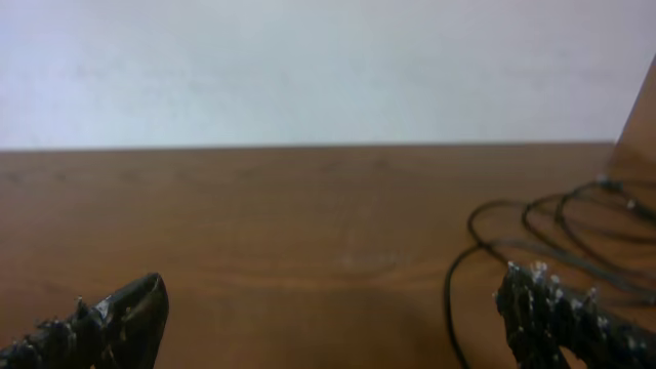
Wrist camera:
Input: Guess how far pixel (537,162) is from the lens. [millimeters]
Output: 569 millimeters.
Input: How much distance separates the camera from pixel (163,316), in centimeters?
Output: 9.4 centimeters.
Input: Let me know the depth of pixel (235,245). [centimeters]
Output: 39.7 centimeters.
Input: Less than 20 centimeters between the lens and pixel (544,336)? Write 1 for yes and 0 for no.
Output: 1
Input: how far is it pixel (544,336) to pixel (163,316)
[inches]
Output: 3.9 inches.
